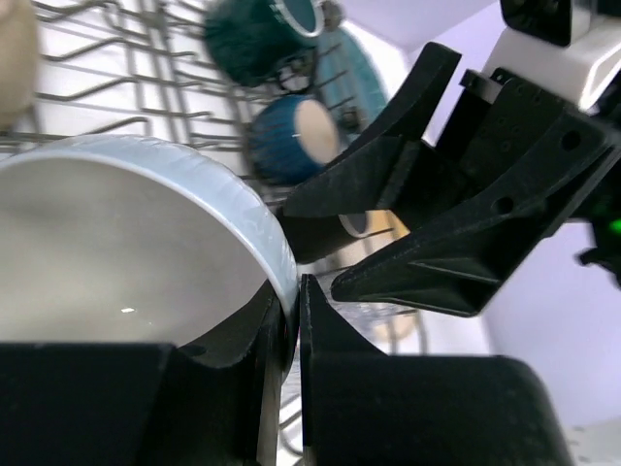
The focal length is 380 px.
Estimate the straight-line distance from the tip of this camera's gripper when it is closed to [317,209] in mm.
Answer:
75

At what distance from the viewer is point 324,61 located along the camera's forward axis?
0.411 metres

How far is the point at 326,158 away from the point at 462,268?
0.706 ft

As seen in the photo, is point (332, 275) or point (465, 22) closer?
point (332, 275)

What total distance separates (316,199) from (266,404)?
14.7 cm

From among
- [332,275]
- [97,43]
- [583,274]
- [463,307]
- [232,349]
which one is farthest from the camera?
[583,274]

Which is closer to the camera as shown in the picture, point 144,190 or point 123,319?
point 144,190

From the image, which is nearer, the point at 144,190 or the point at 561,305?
the point at 144,190

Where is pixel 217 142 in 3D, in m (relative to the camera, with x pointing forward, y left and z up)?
(0.358, 0.086, 0.088)

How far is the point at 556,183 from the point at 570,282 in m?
0.735

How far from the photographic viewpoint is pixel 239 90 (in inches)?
15.43

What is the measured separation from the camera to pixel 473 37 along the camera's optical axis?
30.46 inches

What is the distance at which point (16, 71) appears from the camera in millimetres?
194

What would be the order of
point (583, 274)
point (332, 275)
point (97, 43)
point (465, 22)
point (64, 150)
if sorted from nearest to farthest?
point (64, 150) < point (97, 43) < point (332, 275) < point (583, 274) < point (465, 22)

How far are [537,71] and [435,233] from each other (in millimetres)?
91

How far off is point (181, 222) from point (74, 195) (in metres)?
0.037

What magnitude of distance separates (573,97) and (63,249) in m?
0.213

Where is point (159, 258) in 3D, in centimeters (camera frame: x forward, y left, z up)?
(15.6, 6.2, -1.0)

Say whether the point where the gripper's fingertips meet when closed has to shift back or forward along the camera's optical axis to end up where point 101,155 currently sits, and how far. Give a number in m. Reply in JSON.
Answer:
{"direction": "back", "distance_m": 0.052}

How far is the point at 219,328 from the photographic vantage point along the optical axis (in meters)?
0.090

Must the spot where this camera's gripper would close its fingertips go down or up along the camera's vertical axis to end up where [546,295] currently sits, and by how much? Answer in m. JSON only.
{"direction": "down", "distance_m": 0.104}

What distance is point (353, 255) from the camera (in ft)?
1.561

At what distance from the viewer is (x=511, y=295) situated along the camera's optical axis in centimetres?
80.3

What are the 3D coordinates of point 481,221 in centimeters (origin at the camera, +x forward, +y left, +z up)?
(15.4, -7.0, 0.6)

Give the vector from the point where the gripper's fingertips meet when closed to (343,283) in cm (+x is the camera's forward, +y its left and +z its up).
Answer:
(1.6, -2.1, -0.3)

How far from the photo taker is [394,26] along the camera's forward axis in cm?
72.3

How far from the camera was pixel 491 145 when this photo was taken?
0.186m
